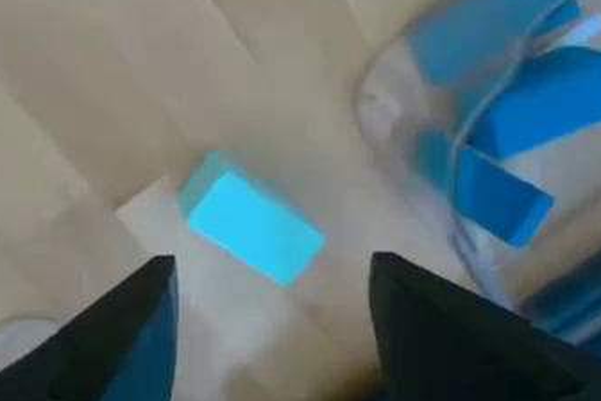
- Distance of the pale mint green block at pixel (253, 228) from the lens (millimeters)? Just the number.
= 254
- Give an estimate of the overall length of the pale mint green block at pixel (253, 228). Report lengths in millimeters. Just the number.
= 68
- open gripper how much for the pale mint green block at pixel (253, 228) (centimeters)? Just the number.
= 3
